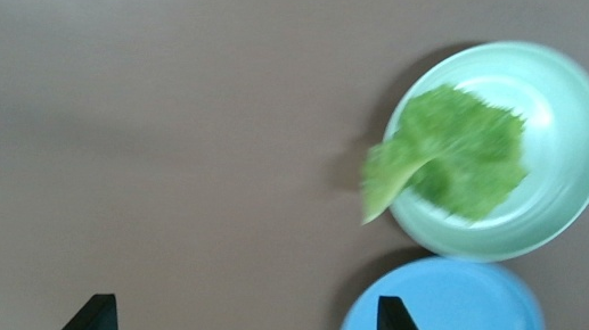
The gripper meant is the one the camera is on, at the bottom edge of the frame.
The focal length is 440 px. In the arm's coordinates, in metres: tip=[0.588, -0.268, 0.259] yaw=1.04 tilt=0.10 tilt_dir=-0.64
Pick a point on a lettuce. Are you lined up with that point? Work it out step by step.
Lettuce: at (453, 156)
Spot straight below the gripper: (266, 167)
Error right in the image ≈ 0.168 m
Error up in the image ≈ 0.012 m
Image right, in the arm's axes = (cos(yaw), sin(yaw)) = (cos(1.04), sin(1.04)) = (0.506, 0.862)
Image up, in the arm's axes = (-sin(yaw), cos(yaw)) = (-0.862, 0.506)
Move = error right × image right + error up × image up = 0.168 × (0.506, 0.862) + 0.012 × (-0.862, 0.506) = (0.075, 0.151) m
Target = tip + move = (0.588, -0.268) + (0.075, 0.151) = (0.663, -0.117) m
Length of the move = √(0.075² + 0.151²) = 0.169 m
Lined up (within 0.02 m)? 0.169 ≥ 0.02, so no
